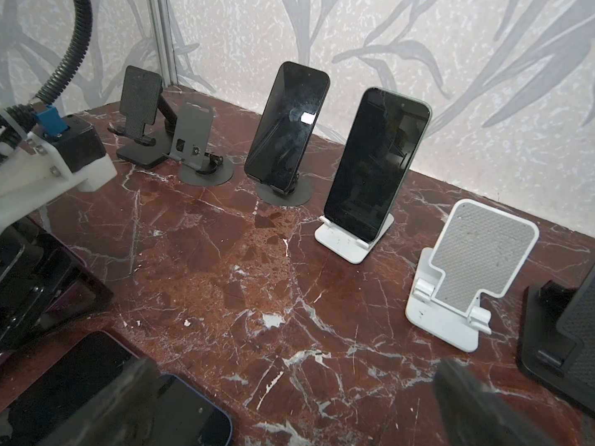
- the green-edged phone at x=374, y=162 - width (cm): 7
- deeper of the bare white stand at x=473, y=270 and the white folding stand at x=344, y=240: white folding stand
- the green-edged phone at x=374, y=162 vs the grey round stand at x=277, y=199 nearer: green-edged phone
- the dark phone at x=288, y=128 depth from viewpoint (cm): 36
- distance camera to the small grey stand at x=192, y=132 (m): 0.38
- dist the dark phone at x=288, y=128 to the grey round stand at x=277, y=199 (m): 0.10
